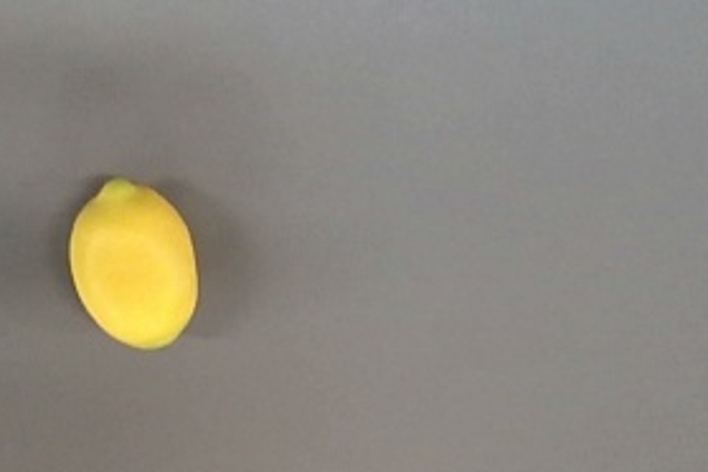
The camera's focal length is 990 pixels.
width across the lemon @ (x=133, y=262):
7.7 centimeters.
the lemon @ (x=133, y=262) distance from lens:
48.9 centimeters.
